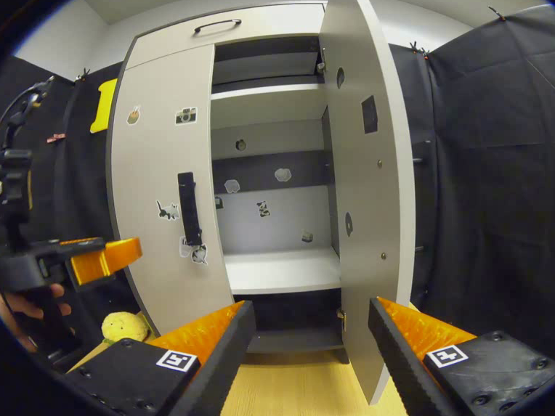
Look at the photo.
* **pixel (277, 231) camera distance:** 28 inches
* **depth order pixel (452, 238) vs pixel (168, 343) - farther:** Pixel (452, 238)
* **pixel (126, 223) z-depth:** 15 inches
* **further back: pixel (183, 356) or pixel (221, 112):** Pixel (221, 112)
